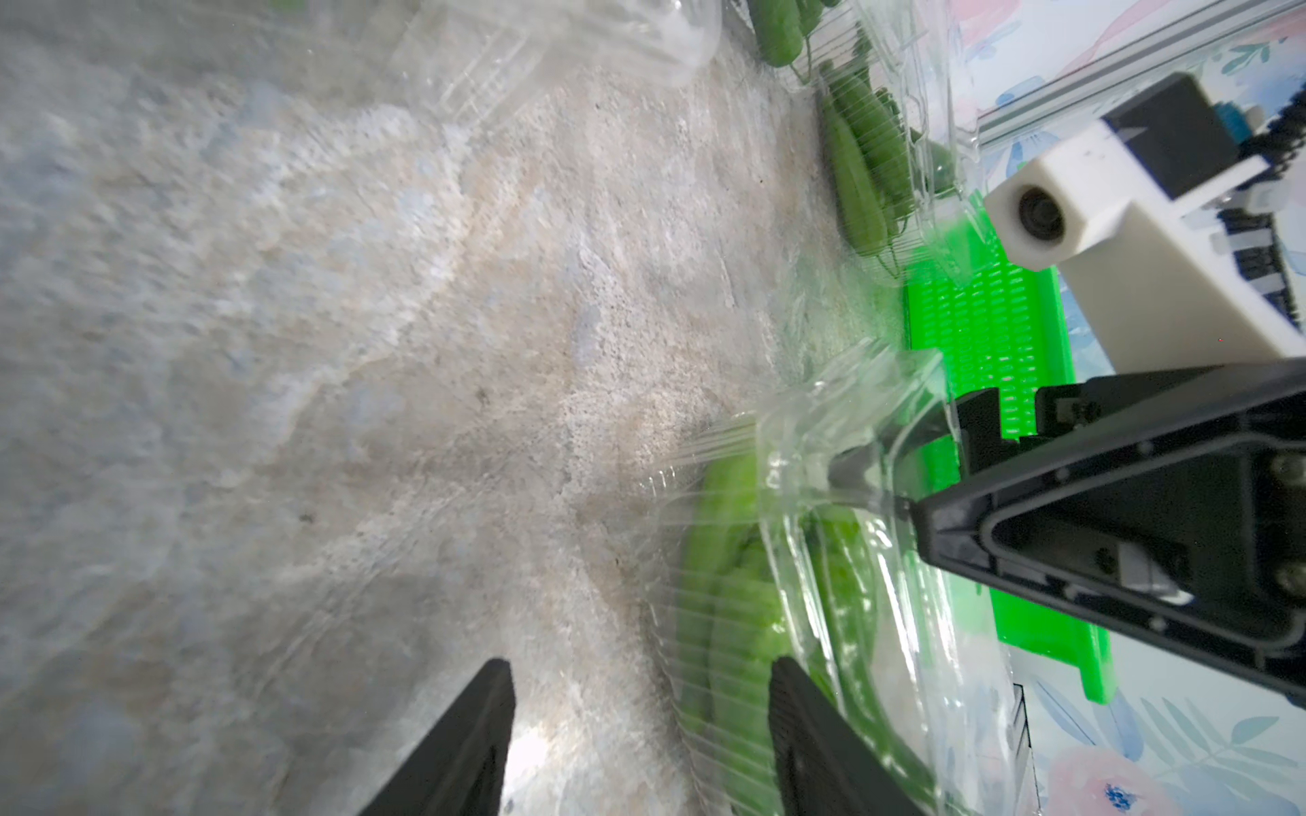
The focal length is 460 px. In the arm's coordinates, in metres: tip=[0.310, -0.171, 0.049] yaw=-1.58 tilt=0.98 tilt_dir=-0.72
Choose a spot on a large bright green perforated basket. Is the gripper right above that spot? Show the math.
Large bright green perforated basket: at (983, 331)
Where the gripper would land: (548, 642)
Error right in the picture ≈ 0.342 m
Error up in the picture ≈ 0.160 m
Picture right, in the arm's axes = (cos(yaw), sin(yaw)) = (cos(-1.58), sin(-1.58)) = (-0.009, -1.000)
Picture up, in the arm's axes = (-sin(yaw), cos(yaw)) = (1.000, -0.009)
Move = error right · picture right + error up · picture up = 0.342 · (-0.009, -1.000) + 0.160 · (1.000, -0.009) = (0.157, -0.343) m
Target = tip + move = (0.310, -0.171) + (0.157, -0.343) = (0.467, -0.514) m
Distance to move = √(0.157² + (-0.343)²) = 0.377 m
Lined up (within 0.02 m)? 0.377 ≥ 0.02, so no
